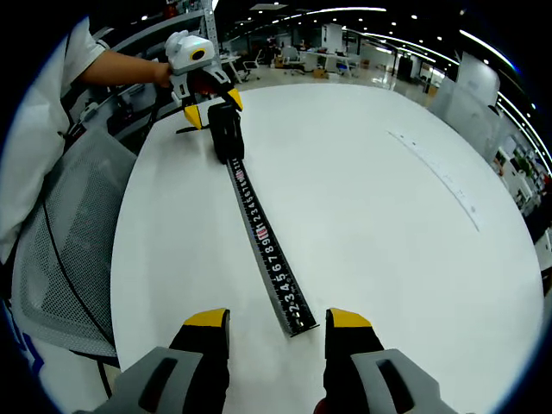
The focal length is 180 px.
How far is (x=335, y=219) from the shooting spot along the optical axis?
201mm

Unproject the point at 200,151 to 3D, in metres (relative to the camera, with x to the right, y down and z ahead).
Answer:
(-0.142, -0.123, 0.295)

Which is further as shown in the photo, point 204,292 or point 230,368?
point 204,292

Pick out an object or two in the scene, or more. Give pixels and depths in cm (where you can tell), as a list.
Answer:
- case (225, 129): 23.8 cm
- mesh office chair (65, 223)
- blade (259, 232): 19.2 cm

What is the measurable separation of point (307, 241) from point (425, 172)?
0.268 m

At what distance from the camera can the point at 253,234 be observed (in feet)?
0.631

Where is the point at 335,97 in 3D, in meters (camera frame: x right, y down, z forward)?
(0.171, -0.370, 0.446)

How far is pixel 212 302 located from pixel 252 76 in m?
4.748

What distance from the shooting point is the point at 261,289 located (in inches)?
6.36

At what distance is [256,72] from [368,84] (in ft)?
9.095

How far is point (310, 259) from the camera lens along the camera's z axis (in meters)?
0.177

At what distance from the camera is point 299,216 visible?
0.205 meters

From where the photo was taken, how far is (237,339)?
0.135 metres

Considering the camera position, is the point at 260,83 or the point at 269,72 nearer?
the point at 260,83

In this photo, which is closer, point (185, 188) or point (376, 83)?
point (185, 188)

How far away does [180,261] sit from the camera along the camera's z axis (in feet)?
0.583

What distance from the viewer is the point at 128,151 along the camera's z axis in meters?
0.320

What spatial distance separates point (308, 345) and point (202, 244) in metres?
0.149
